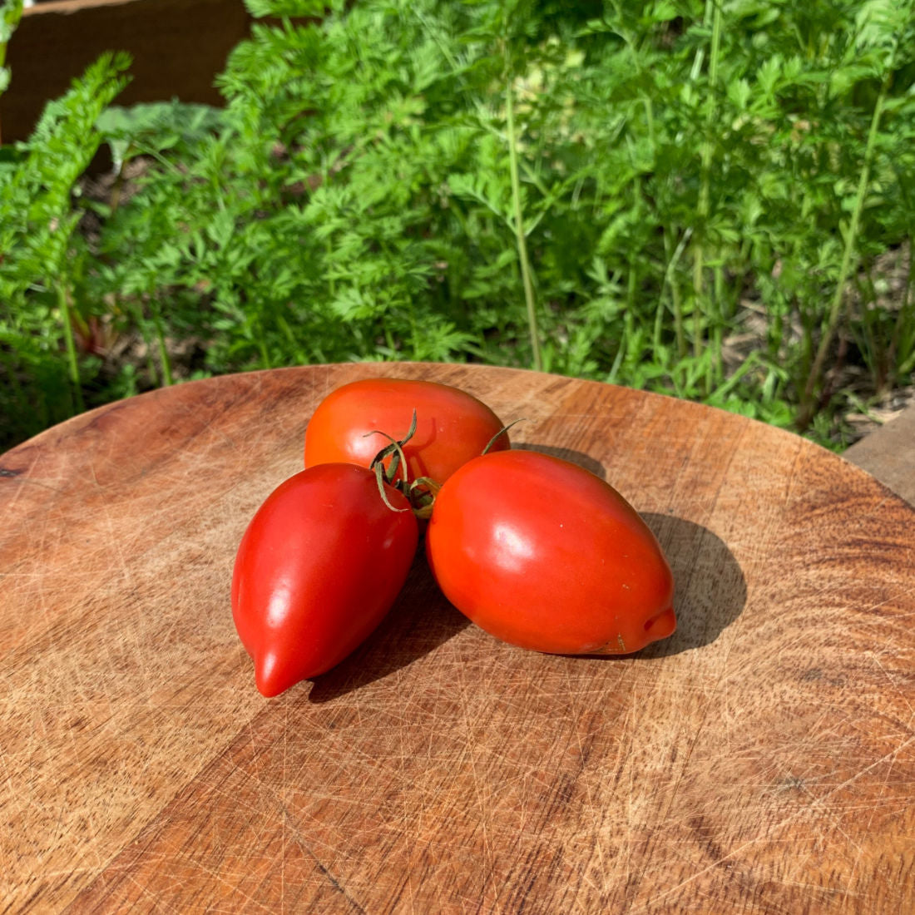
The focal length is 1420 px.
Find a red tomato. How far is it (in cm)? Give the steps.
Position in the image: (548, 556)
Edges: (437, 497), (675, 625)
Apparent size = sqrt((675 - 437)^2 + (625 - 497)^2) = 270 px
Actual size ≈ 7.3 cm
Distance from the camera = focal length * actual size / apparent size = 1420 * 7.3 / 270 = 38.4 cm
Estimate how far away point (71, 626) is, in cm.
41.1
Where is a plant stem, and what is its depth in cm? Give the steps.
Position in the image: (847, 263)
Edges: (803, 430), (893, 56)
Apparent size = sqrt((893 - 803)^2 + (430 - 56)^2) = 385 px
Actual size ≈ 18.3 cm
Distance from the camera = focal length * actual size / apparent size = 1420 * 18.3 / 385 = 67.5 cm
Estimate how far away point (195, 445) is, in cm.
48.8
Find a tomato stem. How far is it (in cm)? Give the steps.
Position in the image: (393, 454)
Edges: (388, 483), (413, 410)
Apparent size = sqrt((413 - 388)^2 + (483 - 410)^2) = 77 px
Actual size ≈ 2.2 cm
Distance from the camera = focal length * actual size / apparent size = 1420 * 2.2 / 77 = 40.6 cm
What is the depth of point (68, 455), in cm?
48.4
